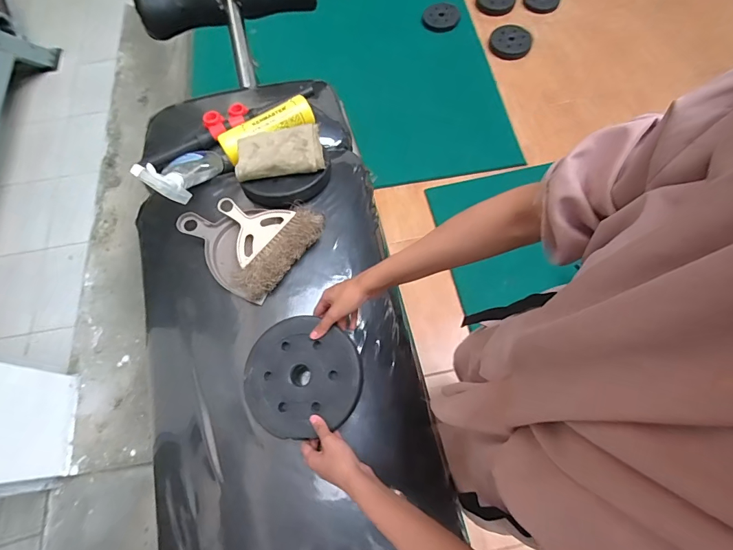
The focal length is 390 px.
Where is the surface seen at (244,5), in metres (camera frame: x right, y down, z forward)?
(-0.347, -0.767, 1.119)

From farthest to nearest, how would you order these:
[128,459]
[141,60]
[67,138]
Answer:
1. [67,138]
2. [141,60]
3. [128,459]

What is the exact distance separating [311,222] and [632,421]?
1.829 ft

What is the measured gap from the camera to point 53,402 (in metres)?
1.143

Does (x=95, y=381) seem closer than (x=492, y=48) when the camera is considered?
Yes

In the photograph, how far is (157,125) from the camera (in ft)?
3.574

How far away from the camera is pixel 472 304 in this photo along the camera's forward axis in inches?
53.81

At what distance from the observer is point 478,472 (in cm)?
52.1

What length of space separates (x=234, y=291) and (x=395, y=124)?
1.820 metres

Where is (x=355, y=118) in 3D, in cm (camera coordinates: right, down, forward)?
(-6.3, -86.4, 217.3)

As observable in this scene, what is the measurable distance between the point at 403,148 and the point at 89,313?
1.683 m

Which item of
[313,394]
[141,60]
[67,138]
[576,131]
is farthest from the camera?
[67,138]

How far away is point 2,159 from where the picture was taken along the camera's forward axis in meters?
1.930

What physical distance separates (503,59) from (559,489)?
6.224ft

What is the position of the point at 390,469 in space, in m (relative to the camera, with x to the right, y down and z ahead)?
(0.036, 0.300, 0.605)

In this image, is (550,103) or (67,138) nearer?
(550,103)

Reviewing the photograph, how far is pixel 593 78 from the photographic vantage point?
5.323 feet

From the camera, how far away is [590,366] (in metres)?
0.224

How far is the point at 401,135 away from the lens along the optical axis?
2.200 m

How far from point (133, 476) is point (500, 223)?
1.268m

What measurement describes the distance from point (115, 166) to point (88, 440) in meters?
1.028

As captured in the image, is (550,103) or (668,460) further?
(550,103)

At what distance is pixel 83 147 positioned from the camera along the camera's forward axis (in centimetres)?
209.9
